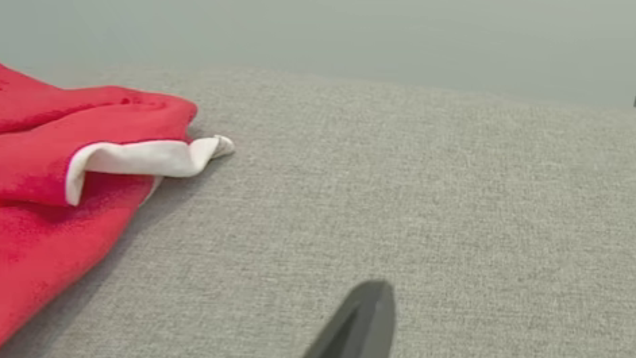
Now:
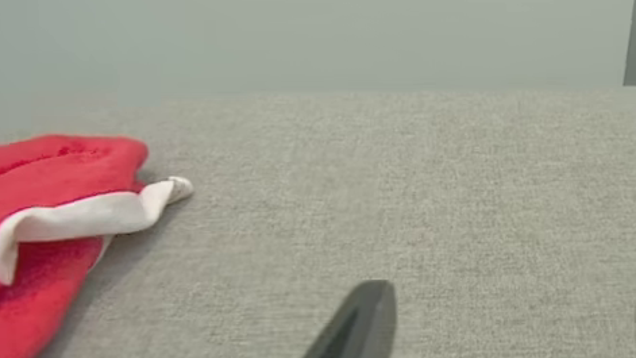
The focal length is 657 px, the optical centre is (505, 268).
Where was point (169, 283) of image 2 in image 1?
[208, 224]
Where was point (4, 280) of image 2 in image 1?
[72, 201]
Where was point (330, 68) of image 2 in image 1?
[359, 60]
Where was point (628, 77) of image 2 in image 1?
out of view
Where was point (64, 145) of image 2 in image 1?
[124, 96]
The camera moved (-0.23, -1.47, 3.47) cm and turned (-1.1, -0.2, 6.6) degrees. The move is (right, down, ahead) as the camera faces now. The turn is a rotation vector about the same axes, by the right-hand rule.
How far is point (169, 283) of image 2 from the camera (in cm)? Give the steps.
Match in image 1: (208, 224)
Lens distortion: small
Without the rotation = (208, 224) rotated by (1.1, 0.2, -6.6) degrees = (207, 246)
Parallax in x = 207 − 169 = 38 px
Pixels from centre = 207 − 505 = -298 px
Depth = (focal length × move right − pixels from centre × move ahead) ÷ parallax = (657 × (-0.23) − (-298) × 3.47) ÷ 38 = (-151.11 − (-1034.06)) ÷ 38 = 882.95 ÷ 38 = 23.2 cm
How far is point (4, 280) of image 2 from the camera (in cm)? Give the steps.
Match in image 1: (72, 201)
Lens distortion: too large to triangulate
Depth ≈ 20.2 cm
